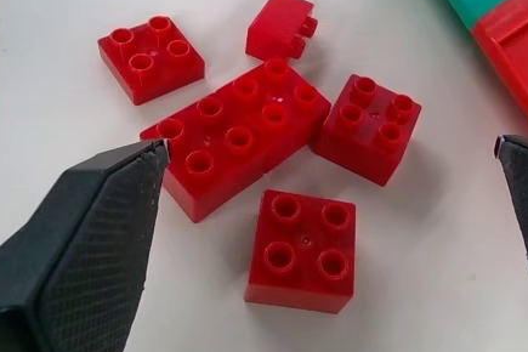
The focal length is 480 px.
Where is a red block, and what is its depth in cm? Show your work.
Pixel: (302, 267)
Endpoints: (296, 307), (315, 198)
Size in the image = sqrt((315 - 296)**2 + (307 - 198)**2) = 111 px
Actual size ~ 3.3 cm
Depth = focal length * actual size / size in the image = 480 * 3.3 / 111 = 14.3 cm
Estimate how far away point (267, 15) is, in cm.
20.1
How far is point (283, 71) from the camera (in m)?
0.18
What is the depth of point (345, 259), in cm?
14.1
